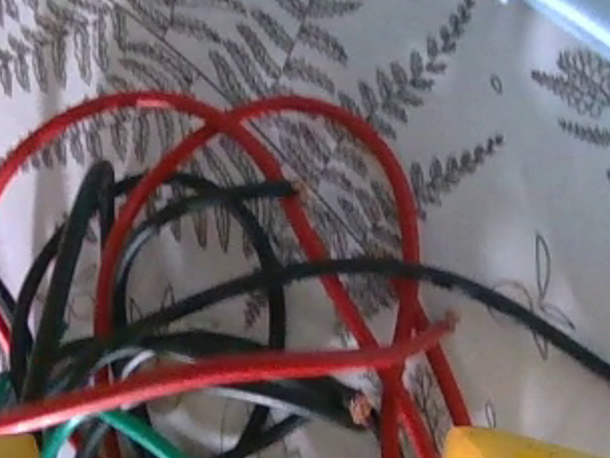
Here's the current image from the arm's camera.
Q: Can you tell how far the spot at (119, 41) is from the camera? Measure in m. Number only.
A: 0.162
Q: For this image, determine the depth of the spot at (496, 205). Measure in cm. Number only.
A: 15.0
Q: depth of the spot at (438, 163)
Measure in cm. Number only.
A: 15.1
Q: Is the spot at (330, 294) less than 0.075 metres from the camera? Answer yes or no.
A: No.
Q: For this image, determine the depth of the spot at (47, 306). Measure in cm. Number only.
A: 14.7
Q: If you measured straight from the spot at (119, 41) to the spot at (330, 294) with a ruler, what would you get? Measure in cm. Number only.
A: 6.9
